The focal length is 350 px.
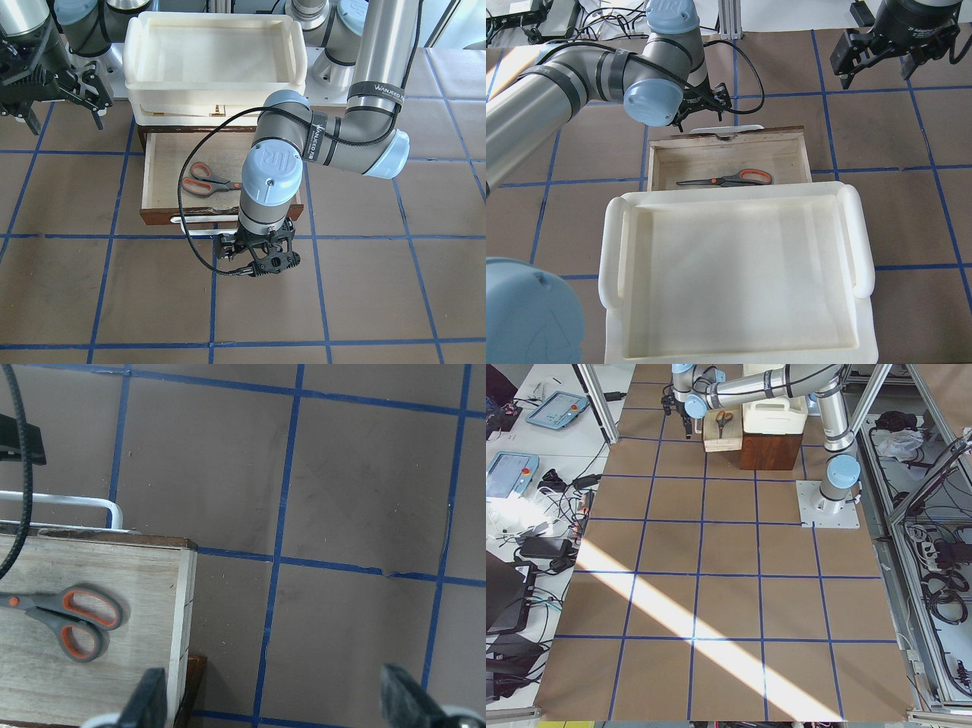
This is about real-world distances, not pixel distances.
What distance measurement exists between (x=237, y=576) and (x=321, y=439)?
0.750ft

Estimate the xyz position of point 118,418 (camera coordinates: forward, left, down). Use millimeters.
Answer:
(498, 177, -183)

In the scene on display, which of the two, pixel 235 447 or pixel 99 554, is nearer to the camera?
pixel 99 554

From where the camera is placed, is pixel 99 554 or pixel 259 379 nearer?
pixel 99 554

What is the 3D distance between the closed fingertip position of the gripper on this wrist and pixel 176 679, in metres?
0.21

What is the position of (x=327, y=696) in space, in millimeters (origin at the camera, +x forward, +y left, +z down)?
(512, -122, 217)

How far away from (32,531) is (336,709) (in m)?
0.46

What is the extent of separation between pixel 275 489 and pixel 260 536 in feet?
0.23

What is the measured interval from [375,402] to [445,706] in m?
0.45

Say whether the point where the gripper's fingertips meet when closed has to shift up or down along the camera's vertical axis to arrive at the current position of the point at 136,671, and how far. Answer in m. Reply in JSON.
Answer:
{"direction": "down", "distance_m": 0.077}

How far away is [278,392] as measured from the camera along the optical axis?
495mm

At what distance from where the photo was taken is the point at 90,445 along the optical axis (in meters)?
0.50

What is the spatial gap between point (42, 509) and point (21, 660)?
21.8 centimetres

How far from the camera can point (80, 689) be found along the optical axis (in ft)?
1.26

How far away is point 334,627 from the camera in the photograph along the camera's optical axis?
50.8cm

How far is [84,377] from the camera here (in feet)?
1.63

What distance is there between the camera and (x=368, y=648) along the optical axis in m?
0.51

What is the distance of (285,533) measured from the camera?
0.50 meters

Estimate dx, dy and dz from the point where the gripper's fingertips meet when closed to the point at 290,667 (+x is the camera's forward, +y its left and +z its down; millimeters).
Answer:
(350, -54, 117)

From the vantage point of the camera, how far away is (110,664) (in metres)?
0.39

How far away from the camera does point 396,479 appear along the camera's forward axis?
0.50m

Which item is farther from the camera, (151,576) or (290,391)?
(290,391)

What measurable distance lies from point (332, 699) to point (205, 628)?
0.21m

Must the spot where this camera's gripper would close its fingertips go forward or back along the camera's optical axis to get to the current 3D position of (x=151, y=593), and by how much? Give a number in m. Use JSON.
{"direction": "forward", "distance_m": 0.227}

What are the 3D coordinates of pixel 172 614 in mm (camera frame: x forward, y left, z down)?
(386, 78, 74)
